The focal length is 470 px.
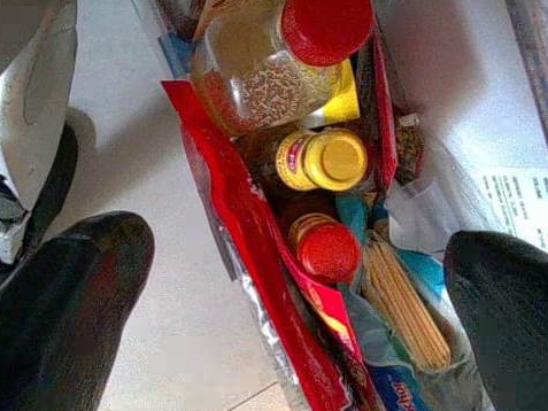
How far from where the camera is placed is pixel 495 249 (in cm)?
8.6

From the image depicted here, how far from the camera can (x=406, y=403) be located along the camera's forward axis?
0.994 ft

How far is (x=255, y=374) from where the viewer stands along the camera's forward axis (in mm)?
692

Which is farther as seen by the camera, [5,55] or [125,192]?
[125,192]

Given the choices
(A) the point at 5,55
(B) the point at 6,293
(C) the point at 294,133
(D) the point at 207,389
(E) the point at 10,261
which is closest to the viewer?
(B) the point at 6,293

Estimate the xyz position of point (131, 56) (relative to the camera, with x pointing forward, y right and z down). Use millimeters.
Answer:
(561, -173, -180)

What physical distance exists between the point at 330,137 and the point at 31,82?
0.522 ft

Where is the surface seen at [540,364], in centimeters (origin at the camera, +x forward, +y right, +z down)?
(7.4, 4.1, 2.5)

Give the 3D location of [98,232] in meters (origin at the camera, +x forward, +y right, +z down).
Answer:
(0.079, -0.030, 0.005)

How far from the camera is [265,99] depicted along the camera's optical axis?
26.4 centimetres

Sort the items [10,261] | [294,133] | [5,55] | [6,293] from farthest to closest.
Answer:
[10,261]
[294,133]
[5,55]
[6,293]

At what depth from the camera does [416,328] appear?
330 mm

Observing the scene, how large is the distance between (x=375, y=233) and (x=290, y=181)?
0.083 m

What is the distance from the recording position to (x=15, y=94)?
22.0cm

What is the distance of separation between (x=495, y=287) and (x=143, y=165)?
55.4 centimetres

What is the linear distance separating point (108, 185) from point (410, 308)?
40.8 cm

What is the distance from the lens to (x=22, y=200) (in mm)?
312

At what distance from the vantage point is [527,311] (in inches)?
2.97

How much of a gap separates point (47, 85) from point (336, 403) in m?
0.251

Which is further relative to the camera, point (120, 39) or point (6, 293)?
point (120, 39)

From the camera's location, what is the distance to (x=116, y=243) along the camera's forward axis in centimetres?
8.0

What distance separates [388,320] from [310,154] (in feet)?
0.466

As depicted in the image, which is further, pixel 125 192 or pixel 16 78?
pixel 125 192
